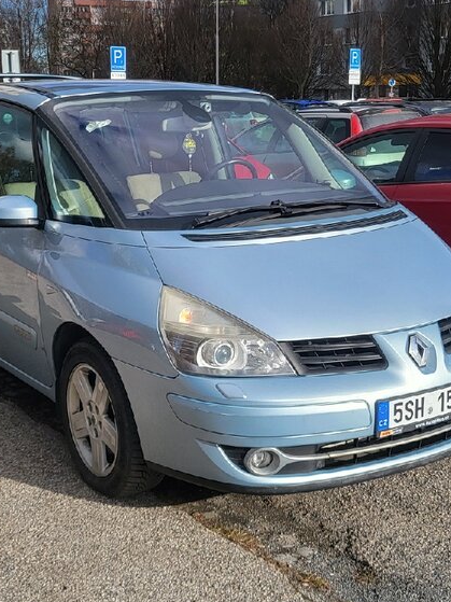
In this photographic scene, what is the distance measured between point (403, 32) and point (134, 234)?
4338 cm

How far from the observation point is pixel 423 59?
42555mm

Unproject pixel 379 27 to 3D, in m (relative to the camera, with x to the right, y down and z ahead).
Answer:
(7.77, -13.83, 45.08)

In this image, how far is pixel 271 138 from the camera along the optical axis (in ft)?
15.8

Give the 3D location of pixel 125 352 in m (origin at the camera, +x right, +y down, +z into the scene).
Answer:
(-0.40, 0.20, 3.46)

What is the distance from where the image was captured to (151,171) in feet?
13.5

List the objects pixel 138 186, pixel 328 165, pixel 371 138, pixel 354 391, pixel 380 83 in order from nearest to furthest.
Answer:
pixel 354 391
pixel 138 186
pixel 328 165
pixel 371 138
pixel 380 83

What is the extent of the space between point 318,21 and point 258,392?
4598 centimetres

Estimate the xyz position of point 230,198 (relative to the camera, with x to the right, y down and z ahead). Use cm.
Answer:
(2, -47, 410)

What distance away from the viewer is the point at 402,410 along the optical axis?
3.28m

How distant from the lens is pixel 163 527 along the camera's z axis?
11.8 ft

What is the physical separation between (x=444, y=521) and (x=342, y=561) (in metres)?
0.57

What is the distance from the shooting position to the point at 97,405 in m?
3.74

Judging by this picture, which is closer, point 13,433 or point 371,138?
point 13,433

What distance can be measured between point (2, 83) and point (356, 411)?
3.32 metres

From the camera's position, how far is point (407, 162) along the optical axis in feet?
21.5

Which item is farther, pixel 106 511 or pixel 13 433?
pixel 13 433

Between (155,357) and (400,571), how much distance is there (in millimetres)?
1206

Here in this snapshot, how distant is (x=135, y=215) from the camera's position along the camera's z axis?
3836mm

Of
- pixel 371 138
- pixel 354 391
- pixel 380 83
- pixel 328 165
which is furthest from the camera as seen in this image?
pixel 380 83

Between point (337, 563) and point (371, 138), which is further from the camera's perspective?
point (371, 138)

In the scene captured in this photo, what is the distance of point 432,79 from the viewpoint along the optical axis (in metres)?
41.9

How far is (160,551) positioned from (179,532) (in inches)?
6.9
